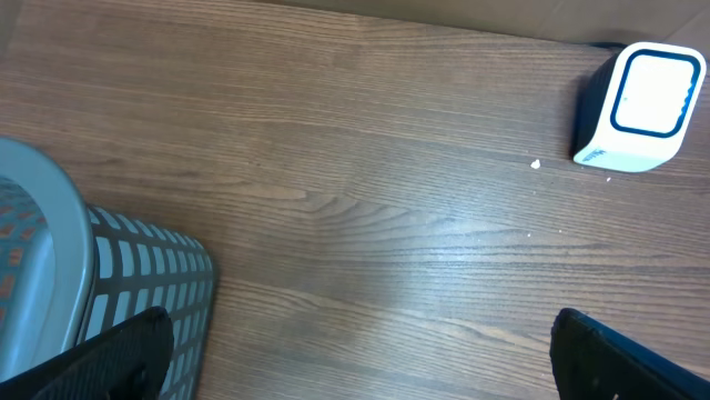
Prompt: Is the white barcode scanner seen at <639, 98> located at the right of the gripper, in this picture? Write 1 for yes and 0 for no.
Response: 1

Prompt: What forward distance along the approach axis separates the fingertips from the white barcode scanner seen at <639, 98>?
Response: 31.9 centimetres

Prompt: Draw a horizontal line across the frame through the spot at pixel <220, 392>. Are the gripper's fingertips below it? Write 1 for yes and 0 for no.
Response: 0

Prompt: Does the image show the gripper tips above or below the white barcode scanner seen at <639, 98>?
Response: below

